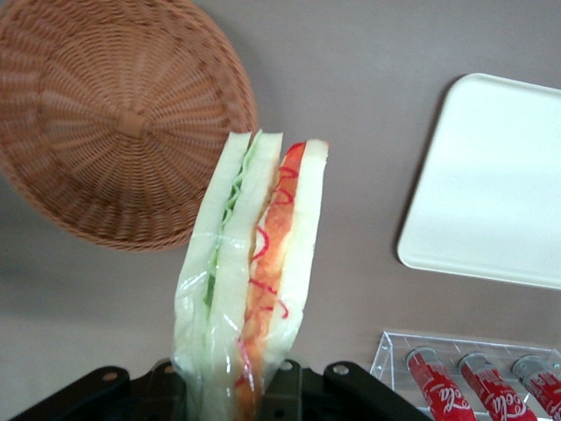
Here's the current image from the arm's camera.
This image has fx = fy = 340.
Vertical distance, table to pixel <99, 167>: 1.6 cm
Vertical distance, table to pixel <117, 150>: 1.7 cm
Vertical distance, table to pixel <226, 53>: 5.7 cm
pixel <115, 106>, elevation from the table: 1.9 cm
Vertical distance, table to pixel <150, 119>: 1.9 cm
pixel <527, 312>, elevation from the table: 0.0 cm
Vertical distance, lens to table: 43.5 cm
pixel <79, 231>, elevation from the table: 5.5 cm
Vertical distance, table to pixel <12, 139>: 4.3 cm
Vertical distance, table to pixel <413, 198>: 0.0 cm
